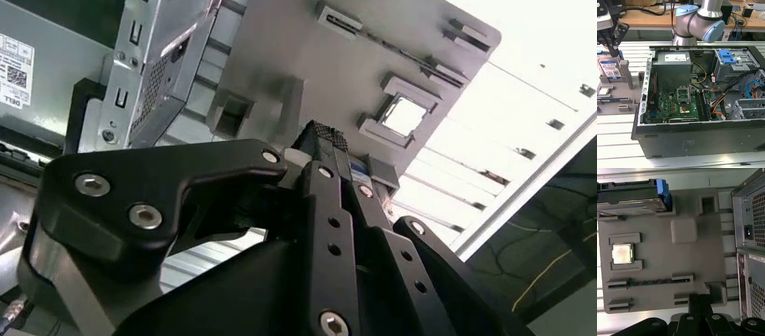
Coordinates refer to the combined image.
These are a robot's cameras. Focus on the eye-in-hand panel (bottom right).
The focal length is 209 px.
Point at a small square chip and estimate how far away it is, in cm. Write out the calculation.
Pixel: (622, 253)
Endpoints: (612, 253), (632, 253)
Apparent size = 632 − 612 = 20 px
Actual size ≈ 3.6 cm
Distance from the camera = focal length × actual size / apparent size = 209 × 3.6 / 20 = 37.6 cm
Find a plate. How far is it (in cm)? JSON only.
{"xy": [677, 258], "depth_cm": 36.8}
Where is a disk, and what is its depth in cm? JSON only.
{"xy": [614, 199], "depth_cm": 22.3}
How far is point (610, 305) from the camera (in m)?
0.340
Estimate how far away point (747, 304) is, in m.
0.318
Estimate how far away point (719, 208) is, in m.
0.347
